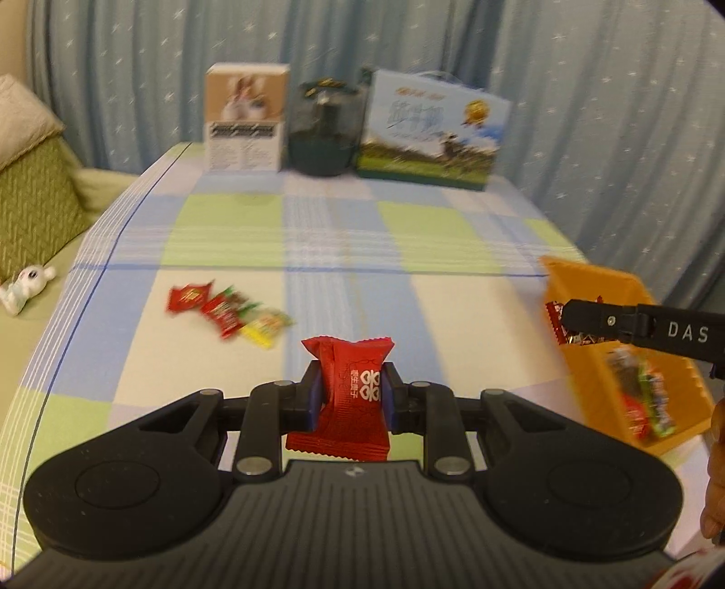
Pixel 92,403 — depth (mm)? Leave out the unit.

212

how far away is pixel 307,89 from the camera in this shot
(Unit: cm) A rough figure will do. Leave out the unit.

49

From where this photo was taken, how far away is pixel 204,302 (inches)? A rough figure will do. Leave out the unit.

12

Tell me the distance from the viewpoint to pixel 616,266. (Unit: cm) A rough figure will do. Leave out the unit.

95

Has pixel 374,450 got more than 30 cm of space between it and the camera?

no

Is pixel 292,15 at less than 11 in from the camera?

no

